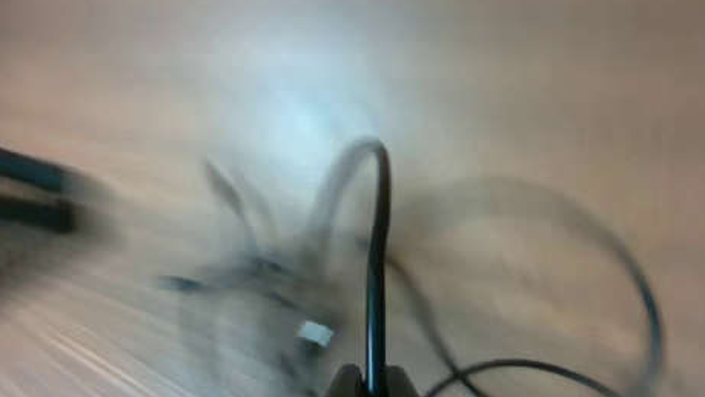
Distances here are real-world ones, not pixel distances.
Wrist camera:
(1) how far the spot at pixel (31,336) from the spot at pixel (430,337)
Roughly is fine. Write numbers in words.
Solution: Forty centimetres
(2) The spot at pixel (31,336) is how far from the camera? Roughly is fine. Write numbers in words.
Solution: Forty-seven centimetres
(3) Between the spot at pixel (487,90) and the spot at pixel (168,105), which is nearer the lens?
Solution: The spot at pixel (487,90)
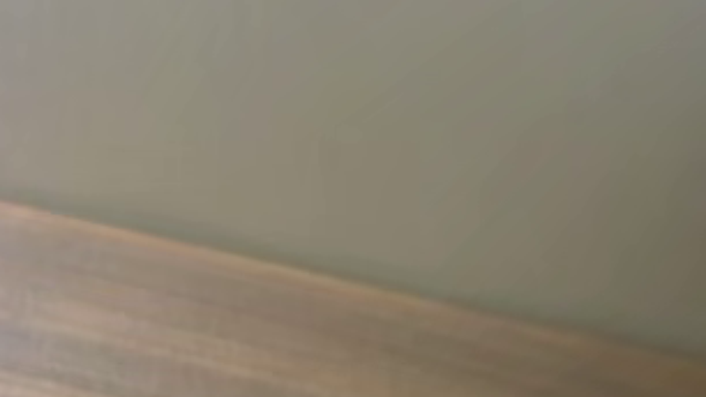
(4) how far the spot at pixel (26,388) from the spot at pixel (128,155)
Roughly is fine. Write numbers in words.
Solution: Twenty-seven centimetres
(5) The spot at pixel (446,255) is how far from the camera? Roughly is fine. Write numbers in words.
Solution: Sixty-six centimetres
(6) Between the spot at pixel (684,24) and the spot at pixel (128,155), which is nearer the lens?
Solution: The spot at pixel (684,24)
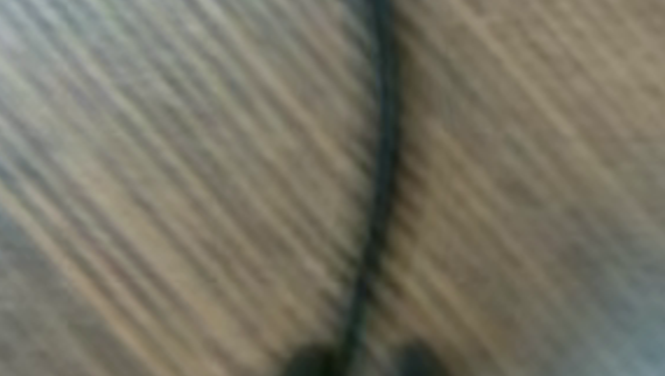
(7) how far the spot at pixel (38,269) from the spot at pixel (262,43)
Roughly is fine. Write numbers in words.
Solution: Four centimetres
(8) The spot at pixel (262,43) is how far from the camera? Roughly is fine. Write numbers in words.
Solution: Nine centimetres
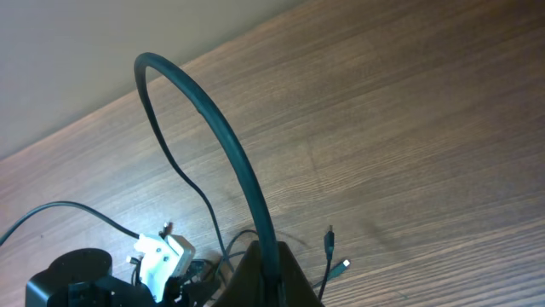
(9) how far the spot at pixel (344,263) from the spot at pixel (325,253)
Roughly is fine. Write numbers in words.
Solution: Three centimetres
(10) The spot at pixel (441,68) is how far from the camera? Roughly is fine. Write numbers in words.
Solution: Forty-four centimetres
